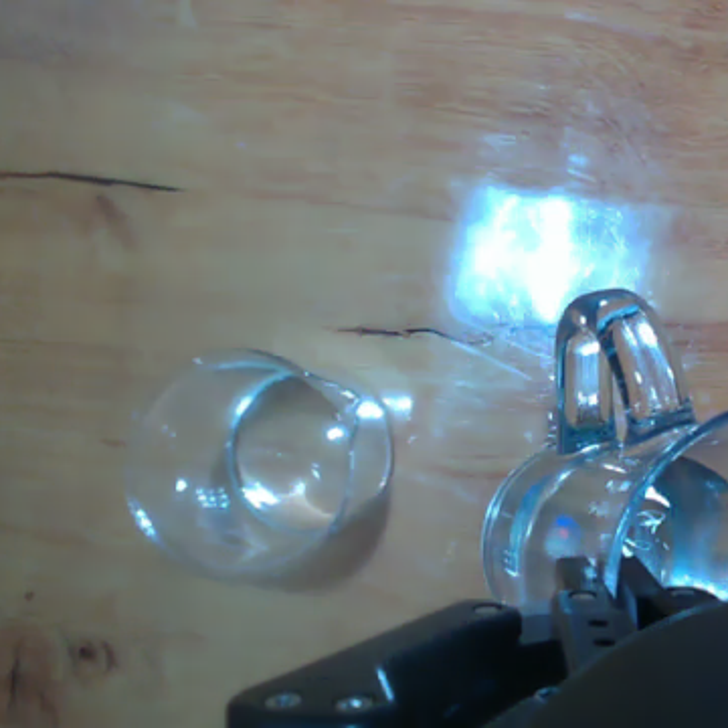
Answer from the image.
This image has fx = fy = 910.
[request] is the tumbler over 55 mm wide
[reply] Yes.
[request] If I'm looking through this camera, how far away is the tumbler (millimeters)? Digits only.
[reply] 454
